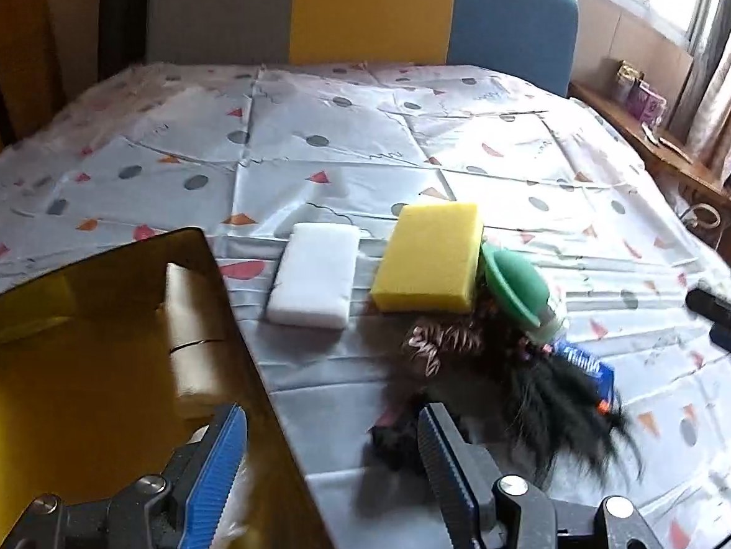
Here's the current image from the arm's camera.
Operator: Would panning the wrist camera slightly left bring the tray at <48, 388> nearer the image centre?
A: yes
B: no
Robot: A
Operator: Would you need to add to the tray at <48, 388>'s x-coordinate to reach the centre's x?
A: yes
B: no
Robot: A
